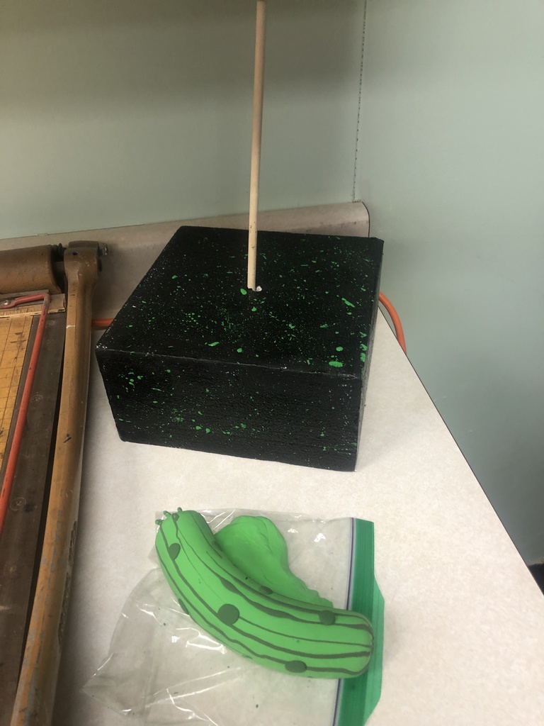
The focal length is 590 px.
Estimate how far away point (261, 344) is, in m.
0.48
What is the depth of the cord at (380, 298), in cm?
67.4
